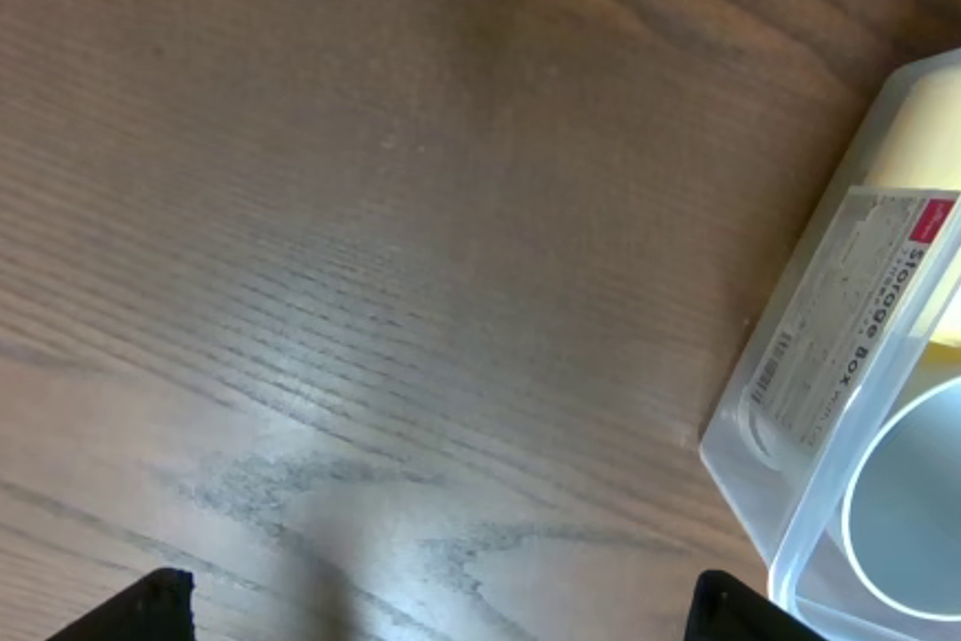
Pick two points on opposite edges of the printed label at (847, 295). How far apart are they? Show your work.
Real span ≈ 7.8 cm
Edges: (778, 426), (904, 190)
Span in pixels = √((904 − 778)² + (426 − 190)²) = 268 px
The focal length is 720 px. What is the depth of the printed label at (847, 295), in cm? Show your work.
Distance = focal length × real span / span in pixels = 720 × 7.8 / 268 = 21.0 cm
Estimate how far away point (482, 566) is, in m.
0.305
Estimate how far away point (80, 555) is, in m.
0.304
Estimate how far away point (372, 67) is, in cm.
24.9
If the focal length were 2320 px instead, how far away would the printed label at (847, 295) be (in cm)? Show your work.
Distance = focal length × real span / span in pixels = 2320 × 7.8 / 268 = 67.5 cm
